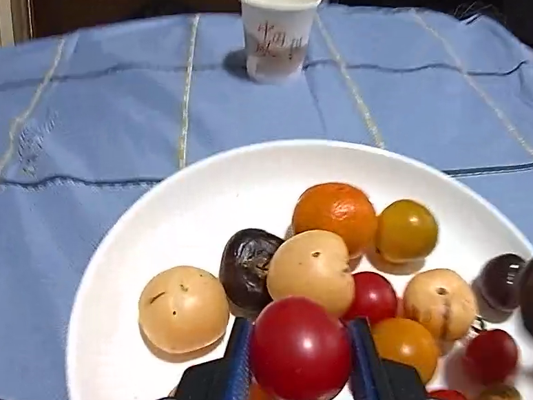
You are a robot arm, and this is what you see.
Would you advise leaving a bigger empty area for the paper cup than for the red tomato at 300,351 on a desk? Yes.
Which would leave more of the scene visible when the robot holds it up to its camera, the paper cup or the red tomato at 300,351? The red tomato.
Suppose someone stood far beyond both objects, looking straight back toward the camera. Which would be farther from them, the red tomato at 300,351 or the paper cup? The red tomato.
